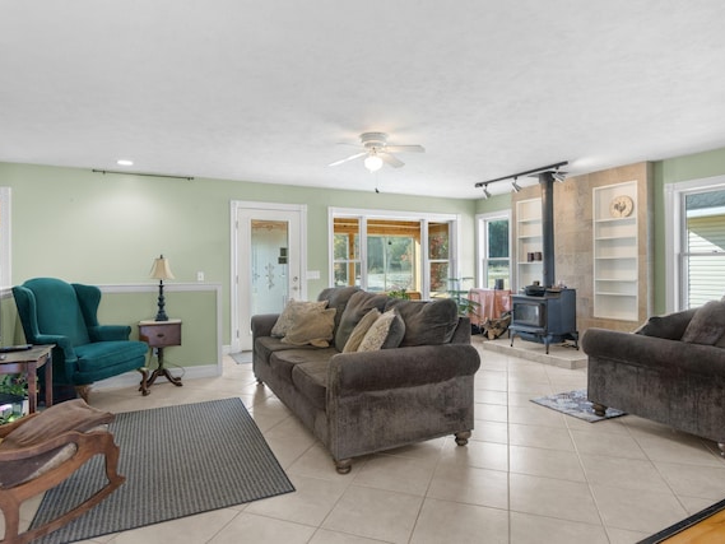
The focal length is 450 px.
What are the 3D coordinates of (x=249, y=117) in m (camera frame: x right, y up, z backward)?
(-0.95, 1.29, -3.73)

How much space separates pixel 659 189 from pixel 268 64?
491 centimetres

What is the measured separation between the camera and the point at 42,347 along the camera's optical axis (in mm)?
3135

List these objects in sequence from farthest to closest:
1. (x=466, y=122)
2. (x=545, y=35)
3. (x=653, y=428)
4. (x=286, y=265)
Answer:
(x=286, y=265) > (x=466, y=122) > (x=653, y=428) > (x=545, y=35)

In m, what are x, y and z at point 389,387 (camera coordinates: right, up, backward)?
(0.16, -0.69, -2.65)

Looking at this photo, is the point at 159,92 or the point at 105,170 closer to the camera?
the point at 159,92

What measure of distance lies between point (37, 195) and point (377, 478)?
203 inches

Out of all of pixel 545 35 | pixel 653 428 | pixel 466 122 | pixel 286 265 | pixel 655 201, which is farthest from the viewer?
pixel 286 265

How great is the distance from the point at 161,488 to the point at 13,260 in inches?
164

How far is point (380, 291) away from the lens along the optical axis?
7.37 metres

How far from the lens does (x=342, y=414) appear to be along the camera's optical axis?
2553mm

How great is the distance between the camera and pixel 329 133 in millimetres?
4131

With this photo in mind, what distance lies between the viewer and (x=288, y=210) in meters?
6.58

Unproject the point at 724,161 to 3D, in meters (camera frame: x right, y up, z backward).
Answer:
(3.89, 1.19, -4.78)

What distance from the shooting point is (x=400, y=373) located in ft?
8.76

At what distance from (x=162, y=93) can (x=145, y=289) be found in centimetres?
222

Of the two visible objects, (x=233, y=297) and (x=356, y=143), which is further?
(x=233, y=297)

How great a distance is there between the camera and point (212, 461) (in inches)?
108

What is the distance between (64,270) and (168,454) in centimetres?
360

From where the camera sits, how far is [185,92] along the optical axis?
319 centimetres

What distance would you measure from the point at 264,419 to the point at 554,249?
15.8 feet

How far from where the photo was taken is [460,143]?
4508 mm

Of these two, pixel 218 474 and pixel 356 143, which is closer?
pixel 218 474
